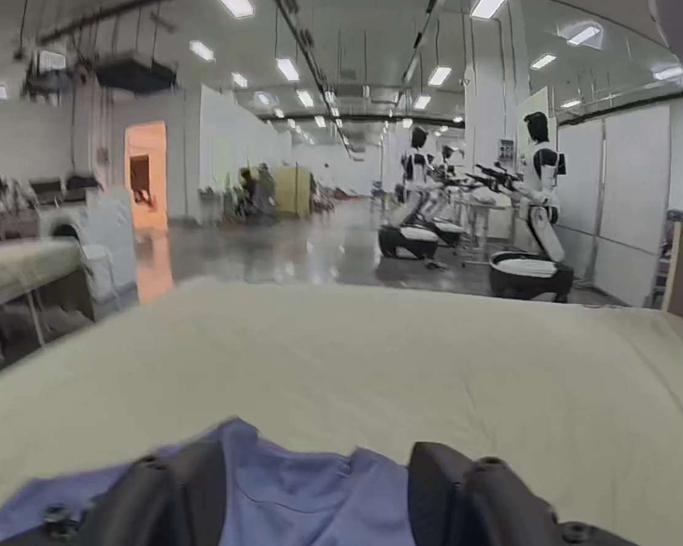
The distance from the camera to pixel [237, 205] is 7.2 metres.
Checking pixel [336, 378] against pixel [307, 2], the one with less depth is pixel [336, 378].
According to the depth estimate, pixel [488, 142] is 5.7 metres from the camera.
